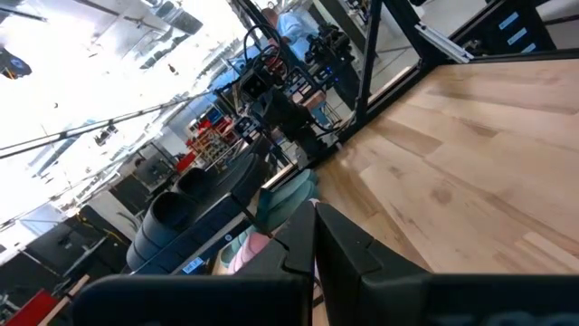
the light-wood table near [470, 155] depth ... 374 mm
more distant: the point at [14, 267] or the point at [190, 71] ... The point at [190, 71]
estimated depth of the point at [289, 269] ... 60 mm
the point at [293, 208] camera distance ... 572 mm
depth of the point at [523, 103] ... 379 mm
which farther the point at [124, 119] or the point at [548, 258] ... The point at [124, 119]
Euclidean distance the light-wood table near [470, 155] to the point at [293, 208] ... 317 mm
